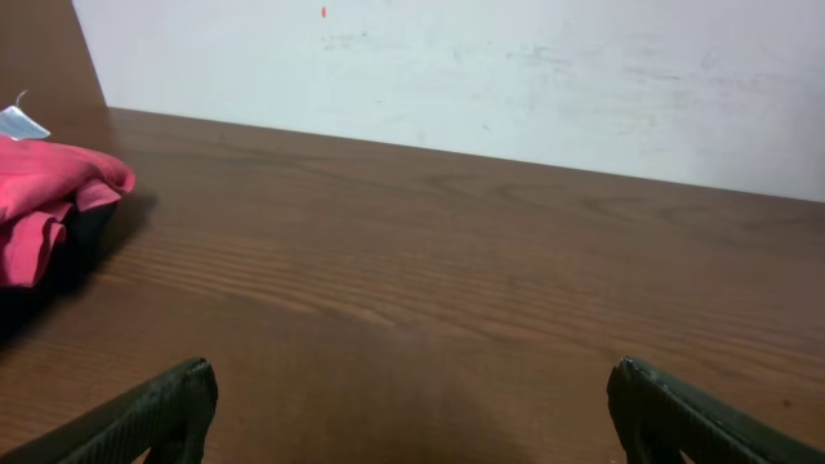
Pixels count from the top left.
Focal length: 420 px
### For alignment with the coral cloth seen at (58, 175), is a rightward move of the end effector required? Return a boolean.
False

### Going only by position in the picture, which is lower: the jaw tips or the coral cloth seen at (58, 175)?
The jaw tips

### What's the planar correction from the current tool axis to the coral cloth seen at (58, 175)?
27.0 centimetres left, then 2.7 centimetres down

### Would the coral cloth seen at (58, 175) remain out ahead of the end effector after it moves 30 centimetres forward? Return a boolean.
False

